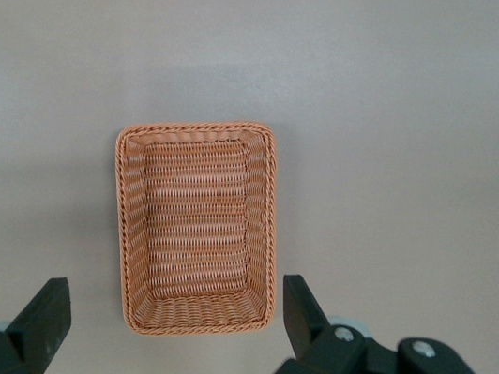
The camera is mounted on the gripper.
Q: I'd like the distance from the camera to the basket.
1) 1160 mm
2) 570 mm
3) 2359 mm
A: 2)
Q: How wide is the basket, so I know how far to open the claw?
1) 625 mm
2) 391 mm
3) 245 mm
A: 3)
